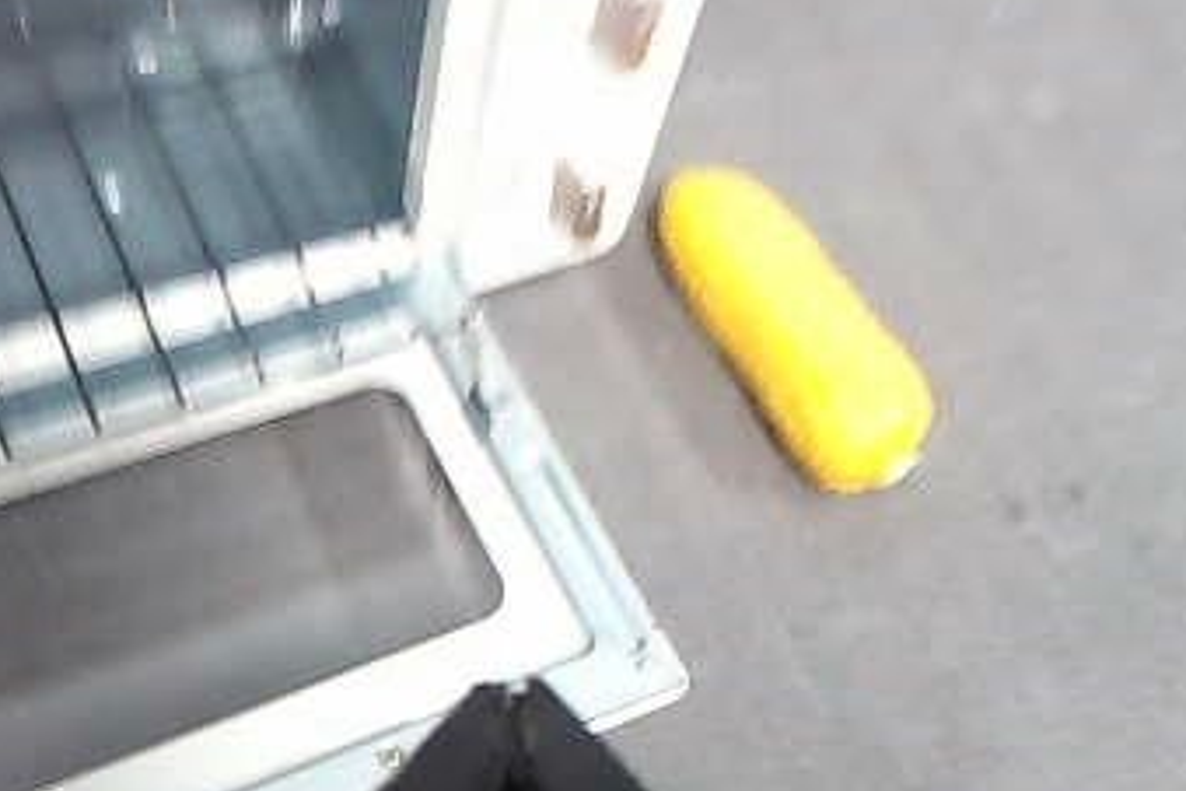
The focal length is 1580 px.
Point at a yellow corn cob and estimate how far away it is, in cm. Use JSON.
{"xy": [837, 383], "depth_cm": 50.5}
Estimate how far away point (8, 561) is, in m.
0.479
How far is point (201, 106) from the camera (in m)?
0.536
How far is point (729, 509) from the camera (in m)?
0.522
